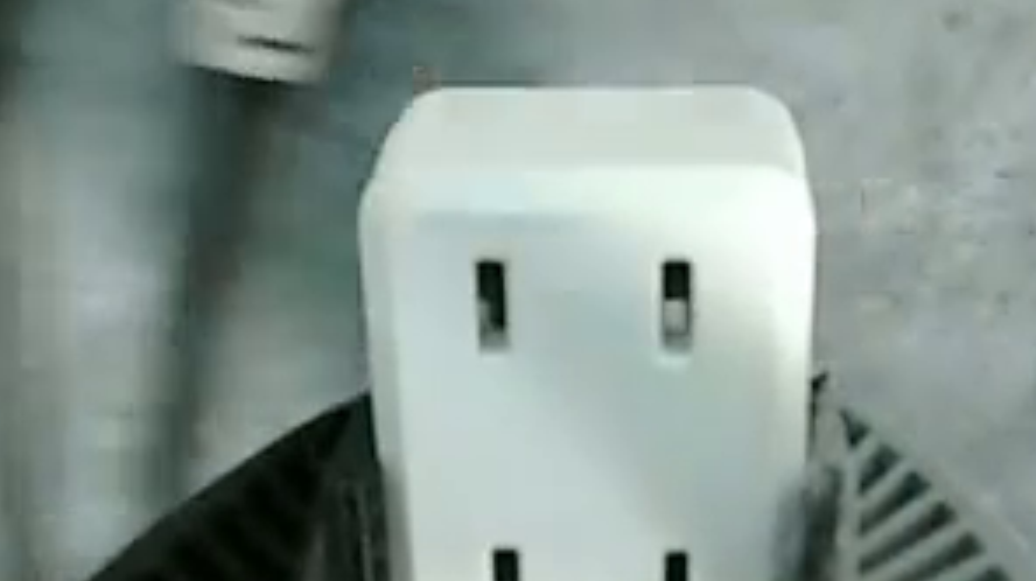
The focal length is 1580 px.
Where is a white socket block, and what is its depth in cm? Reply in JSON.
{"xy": [582, 253], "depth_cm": 11.5}
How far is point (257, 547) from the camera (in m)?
0.116
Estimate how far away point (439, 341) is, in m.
0.119
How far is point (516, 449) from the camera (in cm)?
12.1
